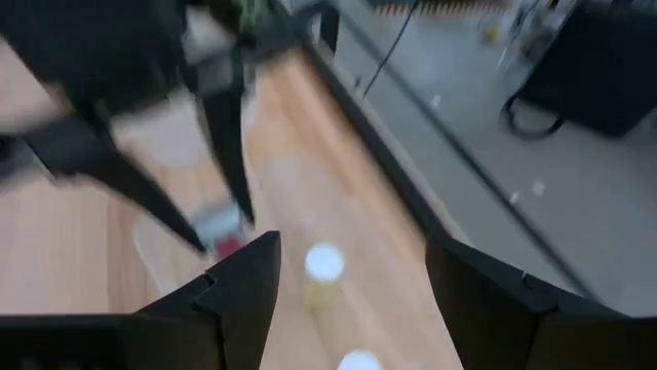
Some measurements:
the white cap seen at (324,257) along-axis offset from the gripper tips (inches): 4.1
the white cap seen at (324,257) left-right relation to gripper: left
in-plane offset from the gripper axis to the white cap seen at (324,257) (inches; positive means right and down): (-0.5, 2.8)
